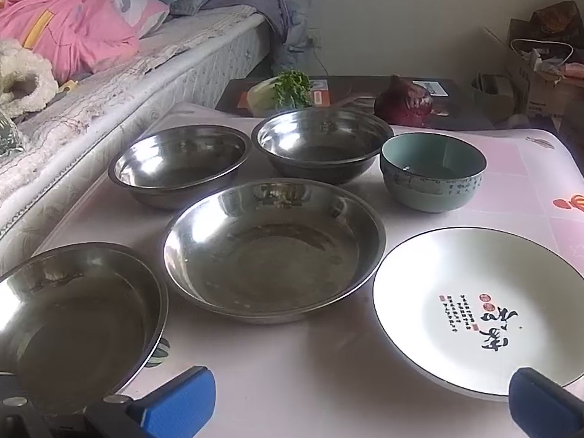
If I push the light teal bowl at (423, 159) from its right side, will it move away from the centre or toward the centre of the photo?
toward the centre
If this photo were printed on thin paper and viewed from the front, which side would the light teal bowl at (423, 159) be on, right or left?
right
